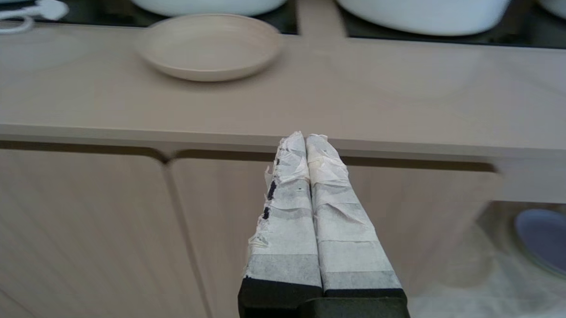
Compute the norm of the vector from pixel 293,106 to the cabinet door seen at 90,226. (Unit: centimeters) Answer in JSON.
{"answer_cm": 34.0}
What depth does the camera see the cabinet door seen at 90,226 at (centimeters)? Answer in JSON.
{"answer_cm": 44.6}
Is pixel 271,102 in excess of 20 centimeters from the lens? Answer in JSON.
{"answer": true}
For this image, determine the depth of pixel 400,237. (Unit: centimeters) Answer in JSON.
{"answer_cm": 45.5}
